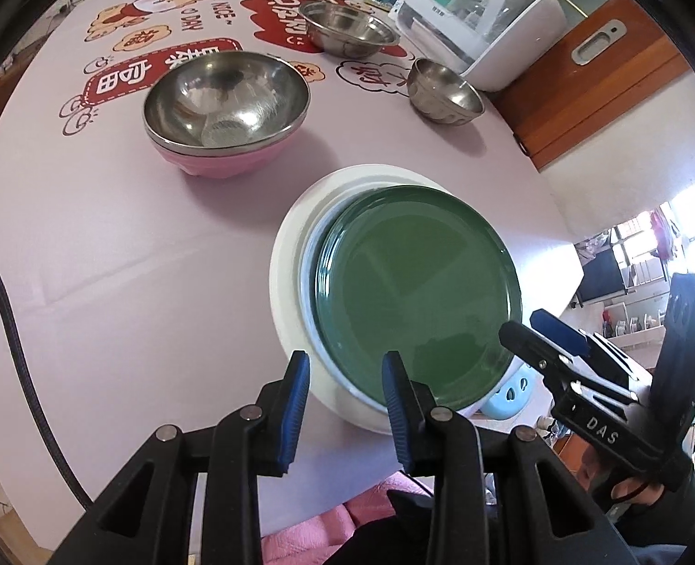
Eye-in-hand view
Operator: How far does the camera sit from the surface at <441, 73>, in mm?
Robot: 301 mm
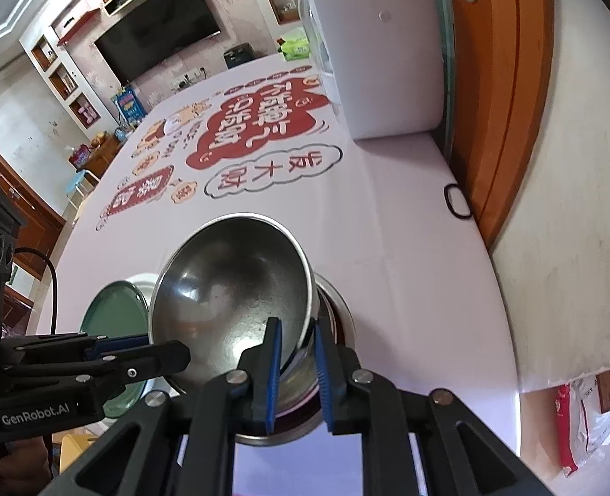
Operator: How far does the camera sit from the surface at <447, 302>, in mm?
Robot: 215 mm
